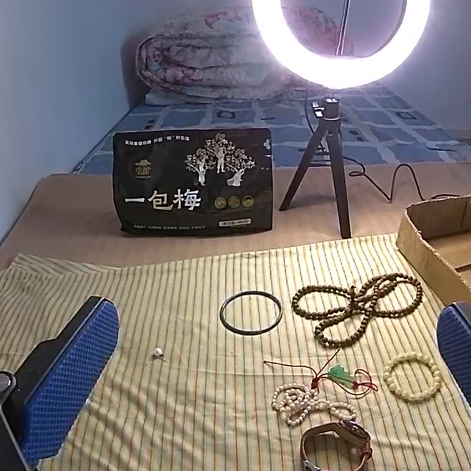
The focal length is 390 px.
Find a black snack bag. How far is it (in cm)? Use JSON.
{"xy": [194, 182], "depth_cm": 54.6}
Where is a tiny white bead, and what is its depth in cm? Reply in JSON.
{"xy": [158, 352], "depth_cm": 36.2}
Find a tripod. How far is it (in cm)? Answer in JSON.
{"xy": [332, 134], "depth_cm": 55.0}
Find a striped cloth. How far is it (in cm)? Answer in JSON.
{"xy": [161, 436], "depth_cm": 28.1}
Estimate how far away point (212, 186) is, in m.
0.551
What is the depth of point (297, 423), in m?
0.297
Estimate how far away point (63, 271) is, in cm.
46.3
